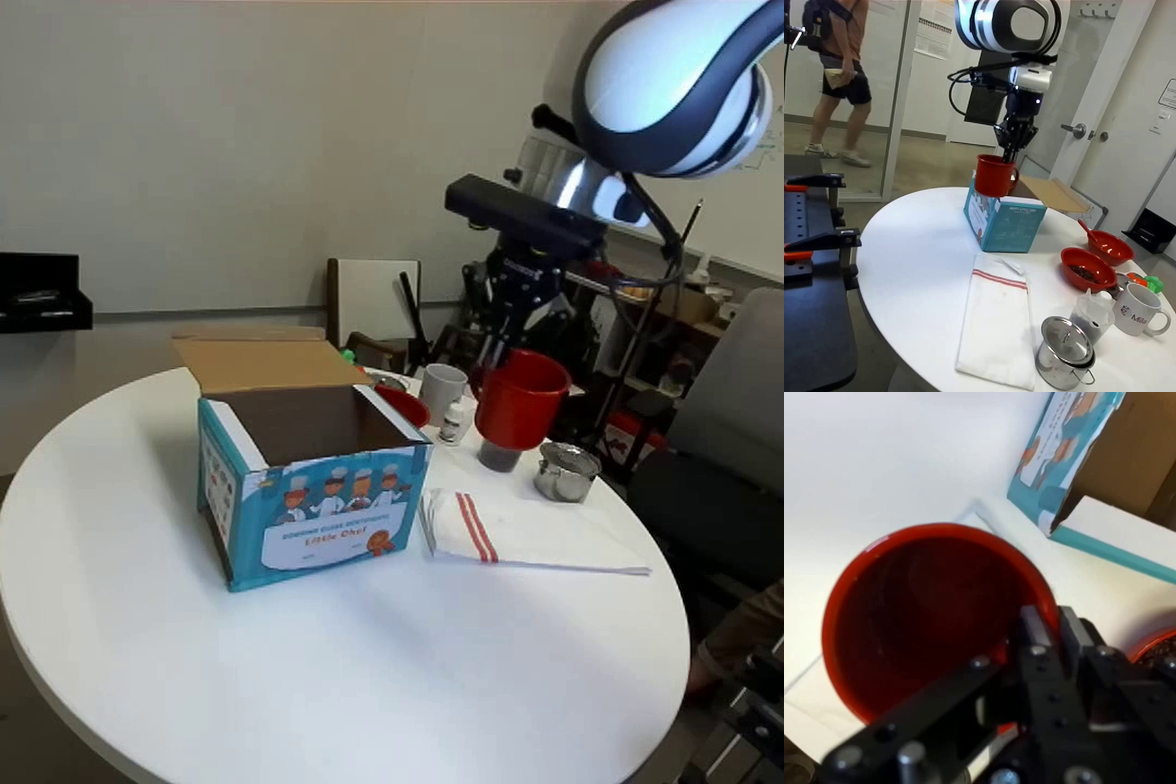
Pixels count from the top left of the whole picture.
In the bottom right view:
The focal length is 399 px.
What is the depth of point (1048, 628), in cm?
14.8
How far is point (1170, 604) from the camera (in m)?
0.50
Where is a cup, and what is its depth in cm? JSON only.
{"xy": [929, 610], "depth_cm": 23.8}
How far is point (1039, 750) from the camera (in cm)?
8.3
